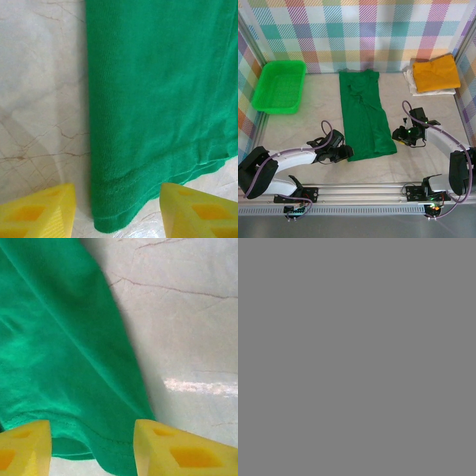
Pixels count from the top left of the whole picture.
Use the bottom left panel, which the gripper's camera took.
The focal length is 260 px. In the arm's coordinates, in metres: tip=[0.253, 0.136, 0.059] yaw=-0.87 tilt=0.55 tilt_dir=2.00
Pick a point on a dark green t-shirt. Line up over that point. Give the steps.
Dark green t-shirt: pixel (12, 310)
Spot straight below the gripper: (134, 383)
Error right in the image: about -0.074 m
Error up in the image: about 0.031 m
Image right, in the arm's axes = (cos(yaw), sin(yaw)) = (cos(-0.87), sin(-0.87)) = (0.645, -0.764)
Image up, in the arm's axes = (-sin(yaw), cos(yaw)) = (0.764, 0.645)
Move = error right * image right + error up * image up = -0.074 * (0.645, -0.764) + 0.031 * (0.764, 0.645) = (-0.024, 0.077) m
Goal = tip + move = (0.253, 0.136) + (-0.024, 0.077) = (0.229, 0.213) m
Distance to move = sqrt((-0.024)^2 + 0.077^2) = 0.081 m
Already lined up (within 0.02 m)? 0.081 >= 0.02, so no
